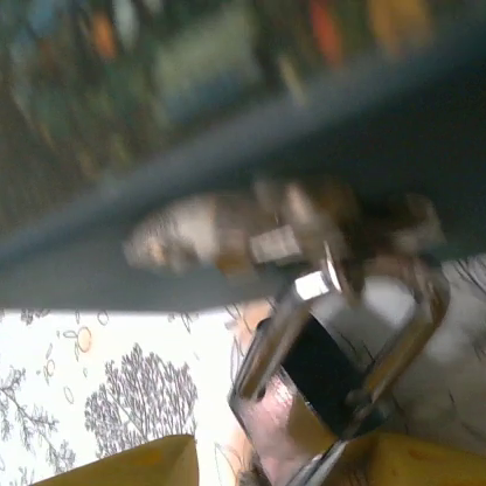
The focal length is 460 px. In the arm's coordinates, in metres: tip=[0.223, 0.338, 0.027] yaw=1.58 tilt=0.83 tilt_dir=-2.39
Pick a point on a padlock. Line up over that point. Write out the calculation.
Padlock: at (305, 387)
Spot straight below the gripper: (284, 453)
Offset right in the picture ~ 0.009 m
Offset up in the picture ~ 0.015 m
Picture right, in the arm's axes = (cos(yaw), sin(yaw)) = (cos(1.58), sin(1.58)) = (-0.009, 1.000)
Picture up, in the arm's axes = (-sin(yaw), cos(yaw)) = (-1.000, -0.009)
Move = offset right * picture right + offset up * picture up = 0.009 * (-0.009, 1.000) + 0.015 * (-1.000, -0.009) = (-0.015, 0.009) m
Goal = tip + move = (0.223, 0.338) + (-0.015, 0.009) = (0.208, 0.347) m
Distance to move = sqrt((-0.015)**2 + 0.009**2) = 0.017 m
Lined up already (within 0.02 m)? 0.017 < 0.02, so yes
